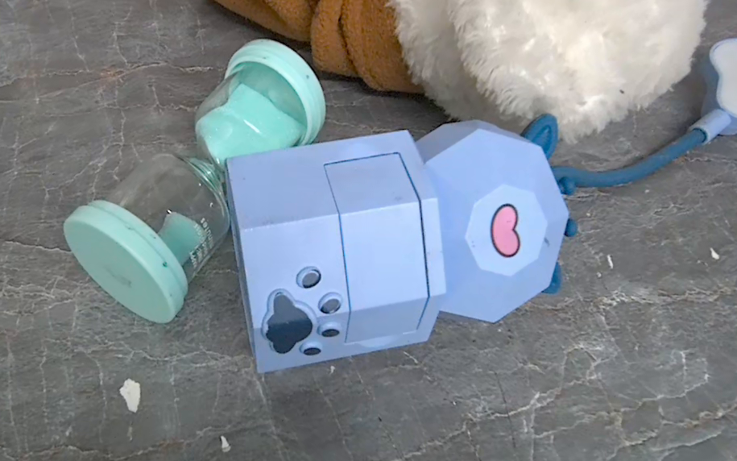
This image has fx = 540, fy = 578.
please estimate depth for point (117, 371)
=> Approx. 6.4 inches
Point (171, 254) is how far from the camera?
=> Approx. 6.0 inches
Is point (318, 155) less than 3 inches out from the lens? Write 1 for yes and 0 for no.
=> 0
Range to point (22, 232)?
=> Approx. 7.4 inches
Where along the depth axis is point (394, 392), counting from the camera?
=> Approx. 6.8 inches
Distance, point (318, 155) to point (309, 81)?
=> Approx. 2.4 inches
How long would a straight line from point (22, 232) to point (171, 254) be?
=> Approx. 3.2 inches
